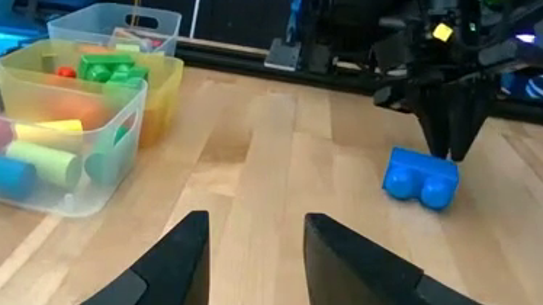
Between pixel (169, 282) and pixel (478, 58), the lens is nearest to pixel (169, 282).
Of the two, pixel (527, 163) and pixel (417, 282), the farther is pixel (527, 163).
Seen from the camera, pixel (182, 47) lies at a depth of 79.6 cm.
The segment joining pixel (527, 163) and pixel (182, 47) has a length of 53.1 cm.
